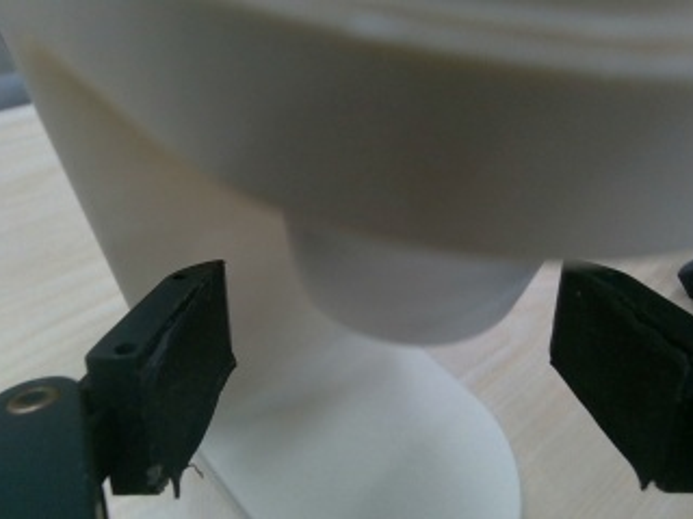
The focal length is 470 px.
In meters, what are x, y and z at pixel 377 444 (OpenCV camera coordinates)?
(0.013, 0.077, 0.194)

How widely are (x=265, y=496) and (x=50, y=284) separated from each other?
0.170 metres

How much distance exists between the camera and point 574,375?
89 mm

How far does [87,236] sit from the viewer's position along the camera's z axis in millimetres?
281

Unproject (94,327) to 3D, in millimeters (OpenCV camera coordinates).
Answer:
(-129, 35, 239)

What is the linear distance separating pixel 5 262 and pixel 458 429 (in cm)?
26.0

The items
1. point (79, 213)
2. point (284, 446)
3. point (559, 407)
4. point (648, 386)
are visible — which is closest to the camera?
point (648, 386)

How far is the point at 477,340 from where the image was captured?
240 mm

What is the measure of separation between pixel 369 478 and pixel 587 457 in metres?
0.096

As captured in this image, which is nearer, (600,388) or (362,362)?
(600,388)

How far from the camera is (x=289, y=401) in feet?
0.672

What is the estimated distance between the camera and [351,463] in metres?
0.188

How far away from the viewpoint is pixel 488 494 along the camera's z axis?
0.182 m

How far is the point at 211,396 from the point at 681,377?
0.245 ft

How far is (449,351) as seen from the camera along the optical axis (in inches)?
9.23

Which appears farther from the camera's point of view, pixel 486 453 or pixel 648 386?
pixel 486 453

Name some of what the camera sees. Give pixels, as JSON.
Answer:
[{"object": "bottom white paper cup", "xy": [408, 286]}]

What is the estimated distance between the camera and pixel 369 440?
19.5 cm
